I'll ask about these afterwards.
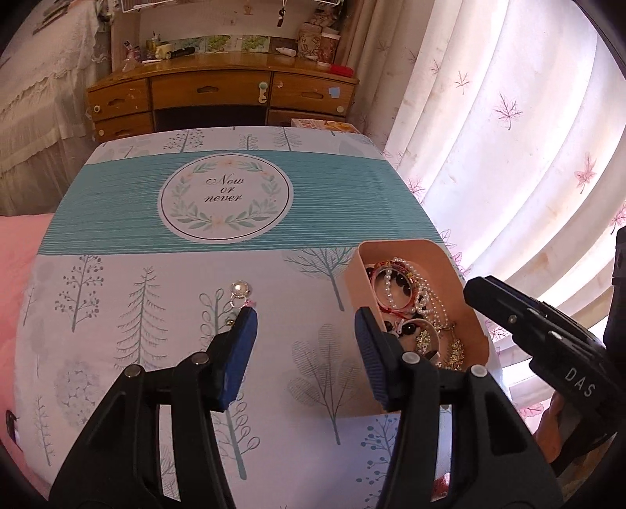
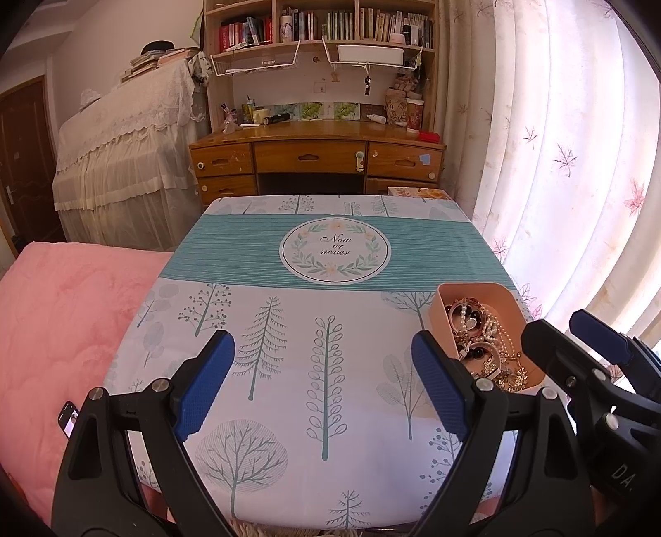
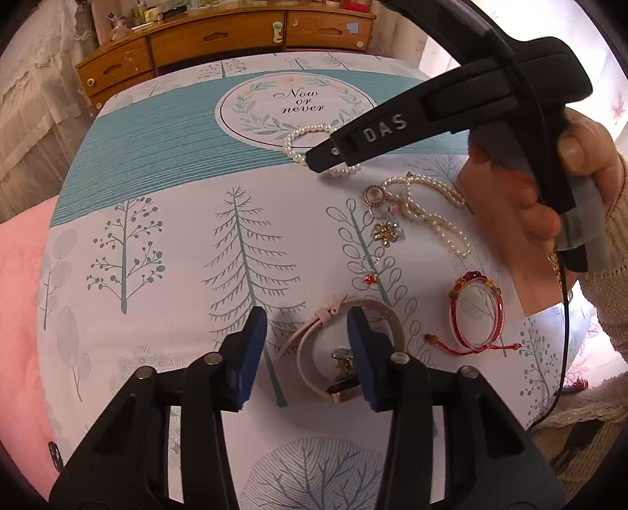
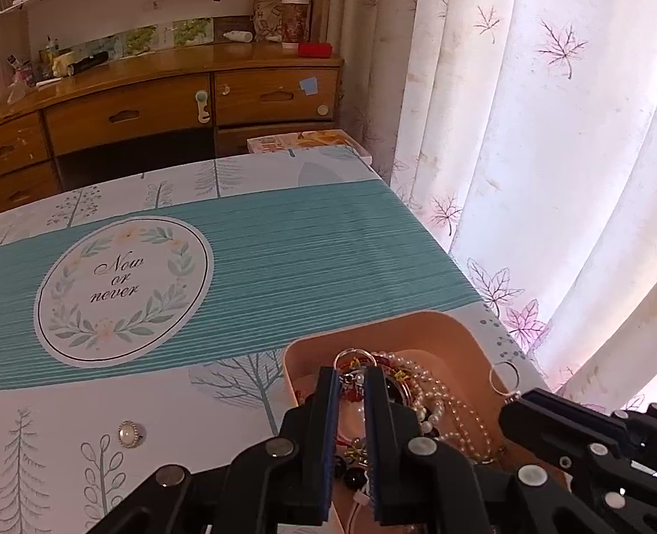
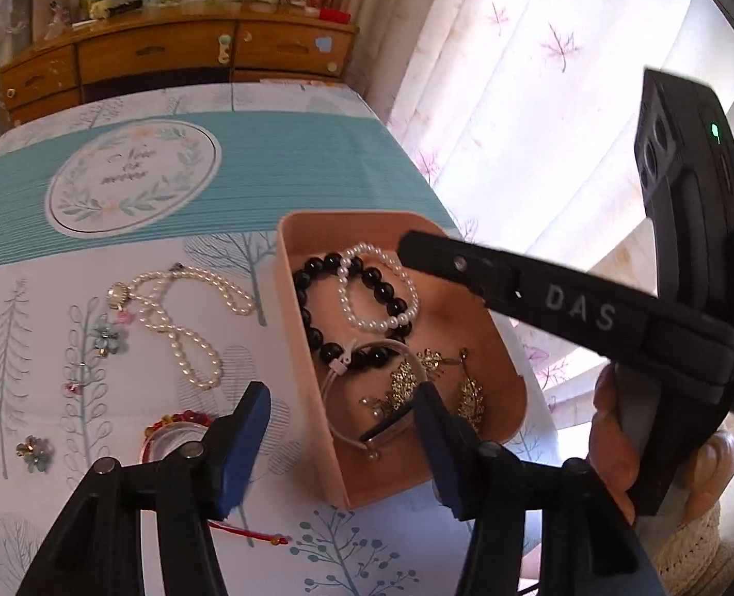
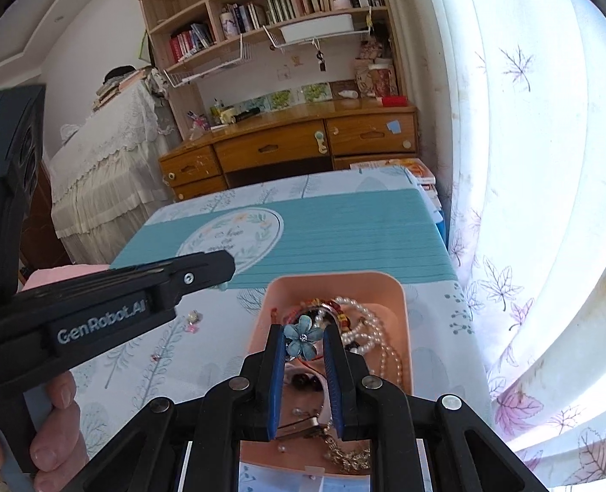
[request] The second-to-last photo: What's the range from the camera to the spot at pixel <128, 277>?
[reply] The depth is 18 centimeters.
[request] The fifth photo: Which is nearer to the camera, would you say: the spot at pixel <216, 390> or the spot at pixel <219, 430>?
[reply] Going with the spot at pixel <219, 430>.
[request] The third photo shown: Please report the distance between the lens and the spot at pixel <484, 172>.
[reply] The spot at pixel <484, 172> sits about 18 centimeters away.
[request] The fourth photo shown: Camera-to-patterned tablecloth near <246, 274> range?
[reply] About 33 centimeters.
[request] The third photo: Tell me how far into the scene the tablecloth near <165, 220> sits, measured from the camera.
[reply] Somewhere near 17 centimeters.
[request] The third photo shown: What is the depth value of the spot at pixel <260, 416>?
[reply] About 11 centimeters from the camera.
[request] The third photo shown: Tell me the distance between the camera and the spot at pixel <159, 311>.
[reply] It's 14 centimeters away.
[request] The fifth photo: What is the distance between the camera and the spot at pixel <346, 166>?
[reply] 33 centimeters, roughly.
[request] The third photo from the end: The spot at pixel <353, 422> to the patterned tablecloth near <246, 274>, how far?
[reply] ~17 centimeters
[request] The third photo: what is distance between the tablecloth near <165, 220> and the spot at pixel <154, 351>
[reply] That's roughly 10 centimeters.
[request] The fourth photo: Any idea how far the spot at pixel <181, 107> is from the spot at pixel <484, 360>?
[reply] About 90 centimeters apart.
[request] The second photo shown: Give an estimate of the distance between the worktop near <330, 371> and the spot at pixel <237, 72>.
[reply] Looks like 138 centimeters.
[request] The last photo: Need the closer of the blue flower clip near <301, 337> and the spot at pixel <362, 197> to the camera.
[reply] The blue flower clip near <301, 337>, it seems.
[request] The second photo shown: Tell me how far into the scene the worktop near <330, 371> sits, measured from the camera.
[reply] That's 28 centimeters.
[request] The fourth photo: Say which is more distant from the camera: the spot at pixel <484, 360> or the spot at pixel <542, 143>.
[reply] It's the spot at pixel <542, 143>.
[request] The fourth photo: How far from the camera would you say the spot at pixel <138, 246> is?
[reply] That's 35 centimeters.
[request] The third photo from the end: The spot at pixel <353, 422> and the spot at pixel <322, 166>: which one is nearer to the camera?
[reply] Going with the spot at pixel <353, 422>.
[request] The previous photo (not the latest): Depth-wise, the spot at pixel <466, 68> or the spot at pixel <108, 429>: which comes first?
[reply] The spot at pixel <108, 429>, by the look of it.
